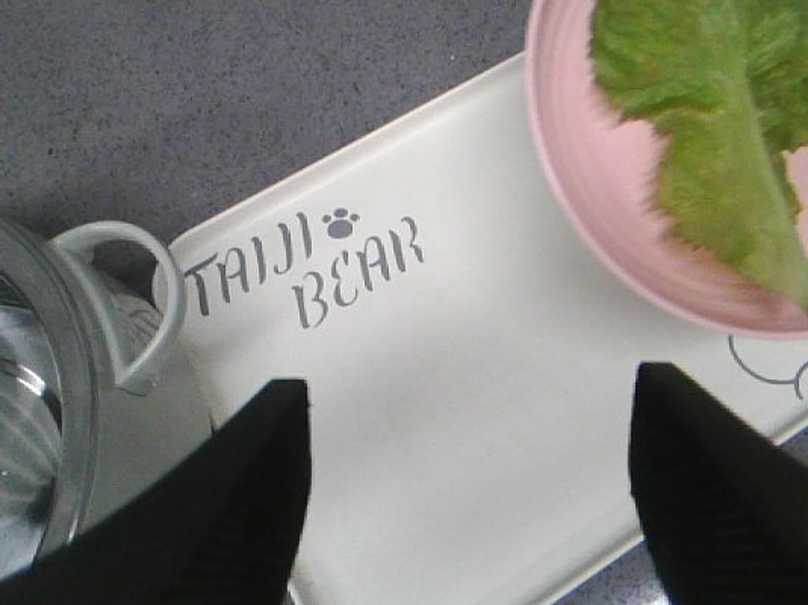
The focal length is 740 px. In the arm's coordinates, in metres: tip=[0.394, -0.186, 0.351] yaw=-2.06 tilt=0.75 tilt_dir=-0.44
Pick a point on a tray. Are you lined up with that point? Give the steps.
Tray: pixel (415, 277)
Spot straight below the gripper: (478, 486)
Offset right in the picture ≈ -0.035 m
Offset up in the picture ≈ 0.110 m
Picture right, in the arm's axes = (cos(yaw), sin(yaw)) = (cos(-2.06), sin(-2.06)) = (-0.470, -0.883)
Picture up, in the arm's axes = (-sin(yaw), cos(yaw)) = (0.883, -0.470)
Move = offset right × picture right + offset up × picture up = -0.035 × (-0.470, -0.883) + 0.110 × (0.883, -0.470) = (0.114, -0.021) m
Goal = tip + move = (0.394, -0.186) + (0.114, -0.021) = (0.508, -0.207) m
Distance to move = √(0.114² + (-0.021)²) = 0.116 m
Lined up (within 0.02 m)? 0.116 ≥ 0.02, so no
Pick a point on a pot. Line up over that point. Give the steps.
Pot: pixel (102, 406)
Spot straight below the gripper: (478, 486)
Offset right in the picture ≈ -0.134 m
Offset up in the picture ≈ 0.024 m
Picture right, in the arm's axes = (cos(yaw), sin(yaw)) = (cos(-2.06), sin(-2.06)) = (-0.470, -0.883)
Picture up, in the arm's axes = (-sin(yaw), cos(yaw)) = (0.883, -0.470)
Move = offset right × picture right + offset up × picture up = -0.134 × (-0.470, -0.883) + 0.024 × (0.883, -0.470) = (0.084, 0.107) m
Goal = tip + move = (0.394, -0.186) + (0.084, 0.107) = (0.478, -0.079) m
Distance to move = √(0.084² + 0.107²) = 0.136 m
Already lined up (within 0.02 m)? 0.136 ≥ 0.02, so no
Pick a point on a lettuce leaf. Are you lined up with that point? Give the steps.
Lettuce leaf: pixel (737, 17)
Spot straight below the gripper: (478, 486)
Offset right in the picture ≈ 0.109 m
Offset up in the picture ≈ 0.179 m
Picture right, in the arm's axes = (cos(yaw), sin(yaw)) = (cos(-2.06), sin(-2.06)) = (-0.470, -0.883)
Picture up, in the arm's axes = (-sin(yaw), cos(yaw)) = (0.883, -0.470)
Move = offset right × picture right + offset up × picture up = 0.109 × (-0.470, -0.883) + 0.179 × (0.883, -0.470) = (0.107, -0.180) m
Goal = tip + move = (0.394, -0.186) + (0.107, -0.180) = (0.501, -0.366) m
Distance to move = √(0.107² + (-0.180)²) = 0.209 m
Lined up (within 0.02 m)? 0.209 ≥ 0.02, so no
